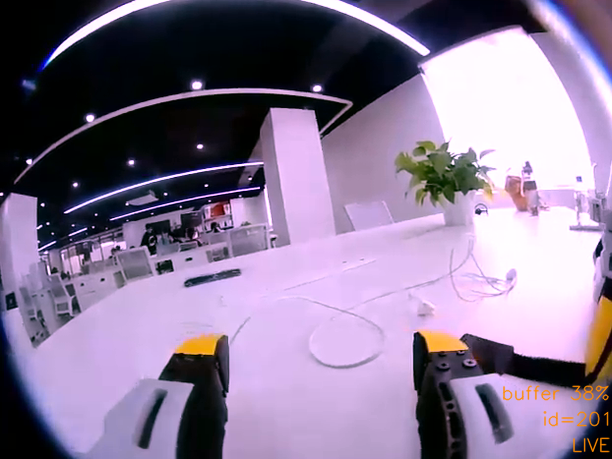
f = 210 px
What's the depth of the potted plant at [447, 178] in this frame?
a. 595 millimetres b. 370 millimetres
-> a. 595 millimetres
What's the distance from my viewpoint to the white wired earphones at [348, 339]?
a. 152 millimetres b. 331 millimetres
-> a. 152 millimetres
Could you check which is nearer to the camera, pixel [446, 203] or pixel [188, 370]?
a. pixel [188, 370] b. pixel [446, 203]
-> a. pixel [188, 370]
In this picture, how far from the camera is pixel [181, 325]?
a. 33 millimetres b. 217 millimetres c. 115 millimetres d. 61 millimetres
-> b. 217 millimetres
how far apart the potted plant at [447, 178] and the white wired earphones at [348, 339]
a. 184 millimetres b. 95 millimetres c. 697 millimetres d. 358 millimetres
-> c. 697 millimetres
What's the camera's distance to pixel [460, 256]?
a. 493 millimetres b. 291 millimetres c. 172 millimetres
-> b. 291 millimetres
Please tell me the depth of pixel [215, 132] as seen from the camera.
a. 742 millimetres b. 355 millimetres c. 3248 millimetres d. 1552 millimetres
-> c. 3248 millimetres
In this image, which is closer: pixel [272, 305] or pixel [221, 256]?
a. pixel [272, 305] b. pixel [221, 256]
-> a. pixel [272, 305]
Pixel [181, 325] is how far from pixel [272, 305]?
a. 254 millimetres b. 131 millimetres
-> b. 131 millimetres
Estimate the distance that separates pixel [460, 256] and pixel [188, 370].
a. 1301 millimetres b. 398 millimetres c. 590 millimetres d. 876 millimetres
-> b. 398 millimetres
